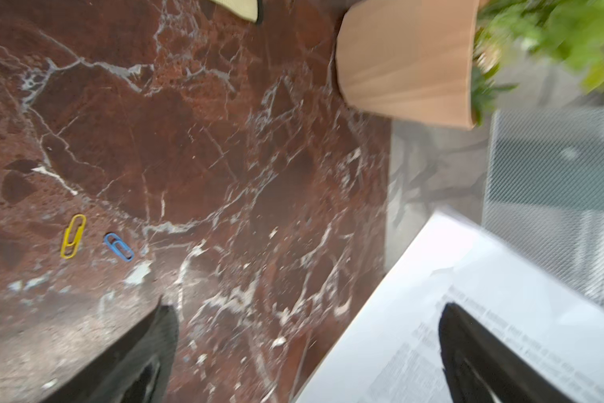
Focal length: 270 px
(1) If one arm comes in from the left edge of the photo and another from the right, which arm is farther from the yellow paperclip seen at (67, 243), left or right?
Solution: right
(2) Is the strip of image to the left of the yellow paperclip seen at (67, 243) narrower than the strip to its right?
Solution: yes
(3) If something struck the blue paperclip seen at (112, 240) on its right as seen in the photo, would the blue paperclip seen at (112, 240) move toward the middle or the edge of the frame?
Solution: the edge
